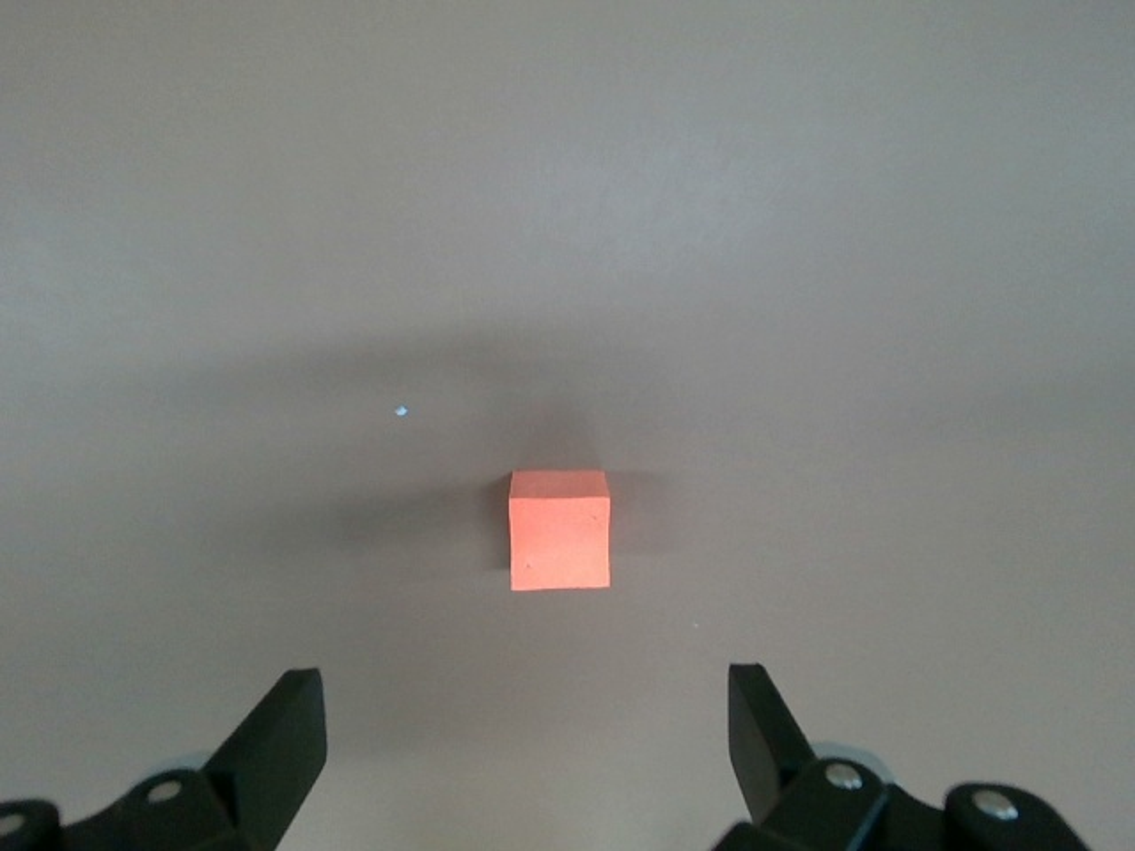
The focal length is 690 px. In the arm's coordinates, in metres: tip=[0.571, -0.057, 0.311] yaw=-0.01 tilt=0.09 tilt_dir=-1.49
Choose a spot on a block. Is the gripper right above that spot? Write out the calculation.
Block: at (563, 529)
Going straight down, the gripper lands at: (547, 421)
Offset right in the picture ≈ 0.010 m
Offset up in the picture ≈ -0.056 m
Picture right, in the arm's axes = (cos(yaw), sin(yaw)) = (cos(-0.01), sin(-0.01)) = (1.000, -0.010)
Picture up, in the arm's axes = (-sin(yaw), cos(yaw)) = (0.010, 1.000)
Move = offset right × picture right + offset up × picture up = 0.010 × (1.000, -0.010) + (-0.056) × (0.010, 1.000) = (0.009, -0.056) m
Goal = tip + move = (0.571, -0.057) + (0.009, -0.056) = (0.580, -0.113) m
Length of the move = √(0.009² + (-0.056)²) = 0.057 m
Lined up (within 0.02 m)? 0.057 ≥ 0.02, so no
